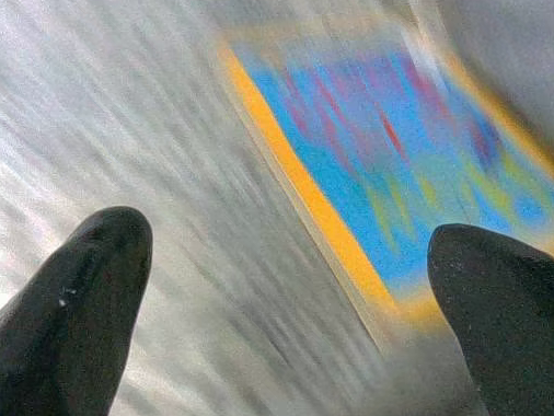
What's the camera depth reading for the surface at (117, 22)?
The surface at (117, 22) lies at roughly 27.2 centimeters from the camera.
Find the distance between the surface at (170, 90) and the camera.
The estimated depth of the surface at (170, 90) from the camera is 24.5 centimeters.
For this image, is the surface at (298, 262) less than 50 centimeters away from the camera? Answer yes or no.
Yes
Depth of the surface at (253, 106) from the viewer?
Measured from the camera, the surface at (253, 106) is 24.6 centimeters away.
